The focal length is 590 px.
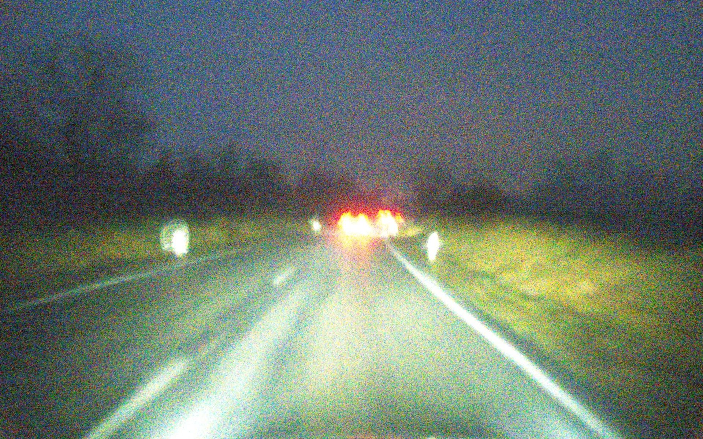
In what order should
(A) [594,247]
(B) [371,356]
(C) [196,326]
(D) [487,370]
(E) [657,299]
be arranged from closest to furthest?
(D) [487,370]
(B) [371,356]
(C) [196,326]
(E) [657,299]
(A) [594,247]

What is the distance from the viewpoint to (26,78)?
20321 millimetres

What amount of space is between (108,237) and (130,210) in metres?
5.35

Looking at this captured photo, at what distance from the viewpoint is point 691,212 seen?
76.4 ft

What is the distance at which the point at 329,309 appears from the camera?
398 inches

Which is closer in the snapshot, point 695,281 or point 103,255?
point 695,281

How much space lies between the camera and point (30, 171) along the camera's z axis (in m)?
23.5

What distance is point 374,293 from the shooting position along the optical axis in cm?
1217

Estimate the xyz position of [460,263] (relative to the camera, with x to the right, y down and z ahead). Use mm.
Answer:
(3763, 1650, 21486)

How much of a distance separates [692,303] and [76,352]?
373 inches

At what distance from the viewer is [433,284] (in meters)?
14.2

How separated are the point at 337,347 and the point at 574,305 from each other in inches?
258

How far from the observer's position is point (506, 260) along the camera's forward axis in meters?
21.3

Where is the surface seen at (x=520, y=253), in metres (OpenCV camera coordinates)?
(5.87, 1.29, 21.30)

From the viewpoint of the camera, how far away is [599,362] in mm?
6521

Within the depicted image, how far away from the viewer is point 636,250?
15335mm

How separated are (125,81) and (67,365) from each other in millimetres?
30705

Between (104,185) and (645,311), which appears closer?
(645,311)

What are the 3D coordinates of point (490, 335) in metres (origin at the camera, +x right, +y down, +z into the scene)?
(1.83, 1.56, 8.10)

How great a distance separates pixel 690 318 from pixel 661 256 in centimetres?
399

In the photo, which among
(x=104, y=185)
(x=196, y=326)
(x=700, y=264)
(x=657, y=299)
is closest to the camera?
(x=196, y=326)

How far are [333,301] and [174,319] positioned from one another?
10.0 ft

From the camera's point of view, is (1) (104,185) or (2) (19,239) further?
(1) (104,185)
